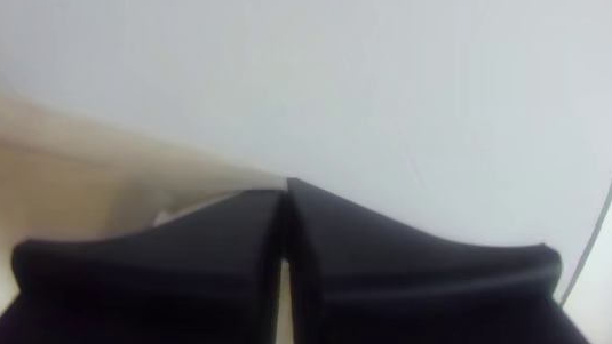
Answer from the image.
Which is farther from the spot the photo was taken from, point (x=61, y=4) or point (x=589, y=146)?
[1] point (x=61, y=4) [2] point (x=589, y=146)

[2] point (x=589, y=146)

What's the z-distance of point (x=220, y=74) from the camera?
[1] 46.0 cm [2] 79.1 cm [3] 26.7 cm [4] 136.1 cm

[1] 46.0 cm

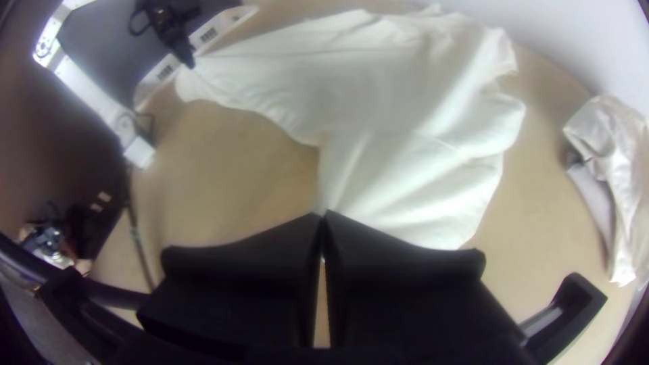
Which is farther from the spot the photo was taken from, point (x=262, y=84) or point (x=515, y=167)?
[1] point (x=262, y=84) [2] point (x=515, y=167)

[1] point (x=262, y=84)

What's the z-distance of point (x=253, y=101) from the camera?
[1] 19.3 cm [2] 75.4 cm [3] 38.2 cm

[3] 38.2 cm

